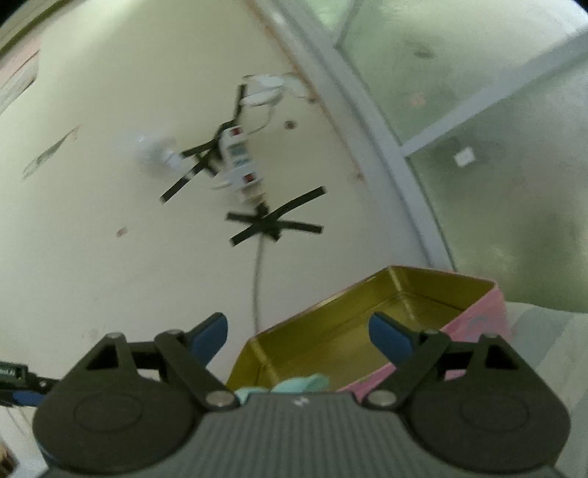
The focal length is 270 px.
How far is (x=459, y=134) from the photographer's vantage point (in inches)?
12.30

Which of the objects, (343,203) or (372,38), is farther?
(343,203)

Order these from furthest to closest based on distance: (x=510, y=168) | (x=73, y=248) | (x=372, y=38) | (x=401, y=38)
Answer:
(x=73, y=248)
(x=372, y=38)
(x=401, y=38)
(x=510, y=168)

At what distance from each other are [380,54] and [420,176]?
9.18 inches

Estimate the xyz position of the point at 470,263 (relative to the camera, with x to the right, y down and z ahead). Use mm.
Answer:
(308, 14, 422)

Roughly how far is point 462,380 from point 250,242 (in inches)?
19.10

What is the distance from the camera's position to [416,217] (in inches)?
20.45

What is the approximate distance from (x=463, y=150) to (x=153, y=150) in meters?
0.530

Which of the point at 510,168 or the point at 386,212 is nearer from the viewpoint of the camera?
the point at 510,168

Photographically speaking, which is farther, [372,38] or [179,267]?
[179,267]

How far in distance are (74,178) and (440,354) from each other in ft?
2.427

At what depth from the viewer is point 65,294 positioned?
0.460m

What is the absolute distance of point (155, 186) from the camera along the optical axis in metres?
0.499

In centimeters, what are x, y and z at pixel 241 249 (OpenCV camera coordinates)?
(-10.8, -1.1, 51.6)

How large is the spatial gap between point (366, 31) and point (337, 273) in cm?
47.3

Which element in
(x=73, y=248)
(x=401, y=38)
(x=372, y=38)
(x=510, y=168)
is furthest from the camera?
(x=73, y=248)

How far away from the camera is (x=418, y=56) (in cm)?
29.4

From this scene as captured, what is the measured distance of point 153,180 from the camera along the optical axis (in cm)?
49.9

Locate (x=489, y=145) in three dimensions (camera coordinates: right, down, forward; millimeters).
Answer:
(247, -142, 269)

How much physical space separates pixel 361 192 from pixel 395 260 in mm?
161

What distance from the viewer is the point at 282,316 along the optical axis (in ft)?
1.710

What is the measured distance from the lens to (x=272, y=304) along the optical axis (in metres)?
0.520

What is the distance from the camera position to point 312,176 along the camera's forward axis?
541 millimetres
